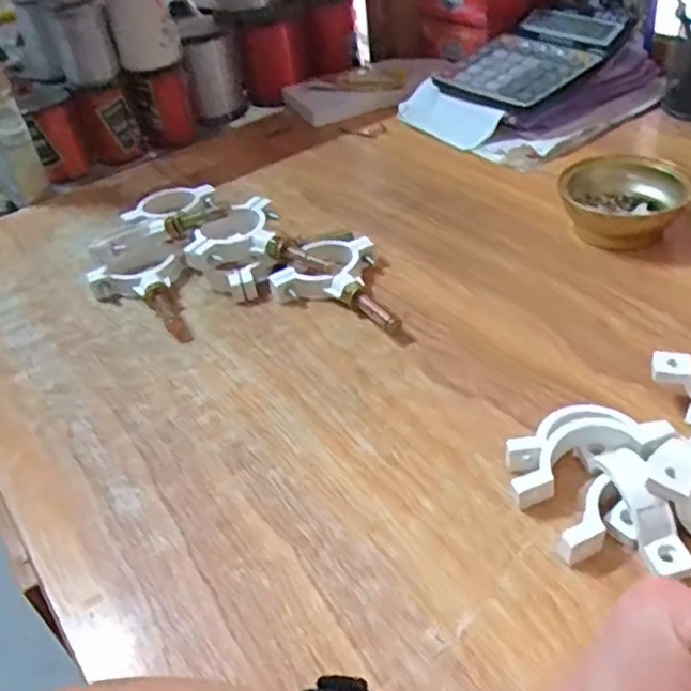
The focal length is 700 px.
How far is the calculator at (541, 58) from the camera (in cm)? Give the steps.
Opposite edges: (433, 80), (627, 22)
Real span ≈ 21.4 cm
Span in the image = √((627 − 433)² + (80 − 22)²) = 202 px
Distance from the camera = focal length × real span / span in the image = 700 × 21.4 / 202 = 74.2 cm
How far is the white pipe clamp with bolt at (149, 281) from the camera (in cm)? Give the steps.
Opposite edges: (90, 246), (191, 341)
Real span ≈ 10.7 cm
Span in the image = √((191 − 90)² + (341 − 246)²) = 139 px
Distance from the camera = focal length × real span / span in the image = 700 × 10.7 / 139 = 53.9 cm
